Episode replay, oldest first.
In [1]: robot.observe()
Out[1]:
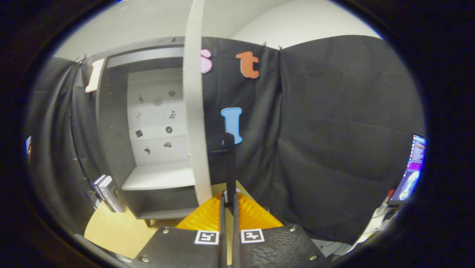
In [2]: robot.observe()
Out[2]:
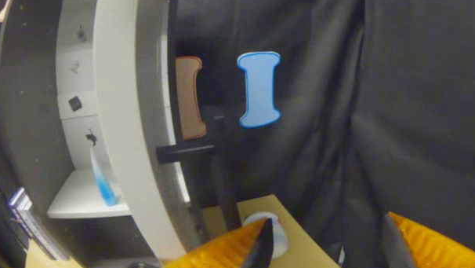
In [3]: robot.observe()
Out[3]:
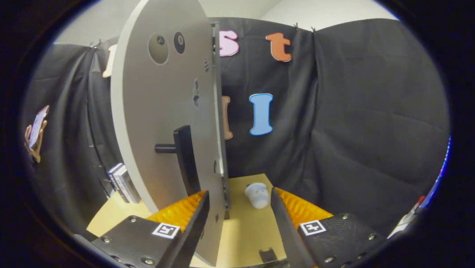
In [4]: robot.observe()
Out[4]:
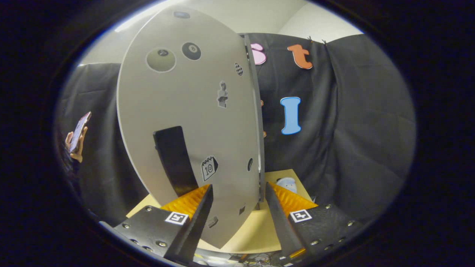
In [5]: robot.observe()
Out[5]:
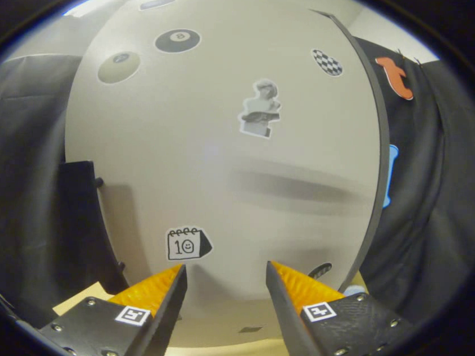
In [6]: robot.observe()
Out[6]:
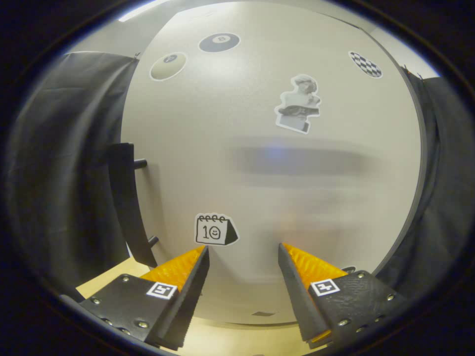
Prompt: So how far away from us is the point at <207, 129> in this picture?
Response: about 12.5 centimeters

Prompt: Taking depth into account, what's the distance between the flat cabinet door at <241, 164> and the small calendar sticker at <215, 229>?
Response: about 7.0 centimeters

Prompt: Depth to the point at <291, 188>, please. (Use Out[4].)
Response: about 64.0 centimeters

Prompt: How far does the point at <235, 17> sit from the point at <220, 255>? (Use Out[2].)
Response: about 83.8 centimeters

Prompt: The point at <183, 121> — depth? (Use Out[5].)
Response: about 13.2 centimeters

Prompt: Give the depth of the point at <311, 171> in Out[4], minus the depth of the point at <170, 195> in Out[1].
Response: 39.8 centimeters

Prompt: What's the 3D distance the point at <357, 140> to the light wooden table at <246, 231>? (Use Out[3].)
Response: about 76.8 centimeters

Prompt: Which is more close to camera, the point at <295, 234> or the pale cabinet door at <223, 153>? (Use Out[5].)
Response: the pale cabinet door at <223, 153>

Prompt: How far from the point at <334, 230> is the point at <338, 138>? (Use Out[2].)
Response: about 71.4 centimeters

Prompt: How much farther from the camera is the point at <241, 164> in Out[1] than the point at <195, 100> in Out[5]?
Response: 95.6 centimeters

